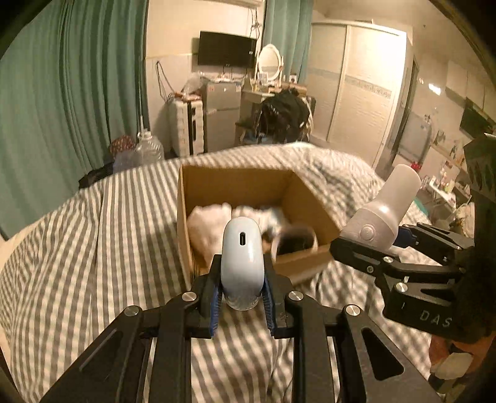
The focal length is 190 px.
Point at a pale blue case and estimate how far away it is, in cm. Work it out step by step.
Pixel: (242, 257)
Endpoints: (221, 263), (263, 263)
Span in pixels = 263 − 221 = 42 px
Physical span ≈ 2.1 cm
Depth = focal length × physical span ÷ span in pixels = 190 × 2.1 ÷ 42 = 9.5 cm
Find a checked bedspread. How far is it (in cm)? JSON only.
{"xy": [92, 248], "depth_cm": 25.3}
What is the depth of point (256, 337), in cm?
21.8
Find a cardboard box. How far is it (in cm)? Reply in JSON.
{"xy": [310, 198], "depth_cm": 32.0}
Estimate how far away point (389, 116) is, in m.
1.505
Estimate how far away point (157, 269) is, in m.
0.264
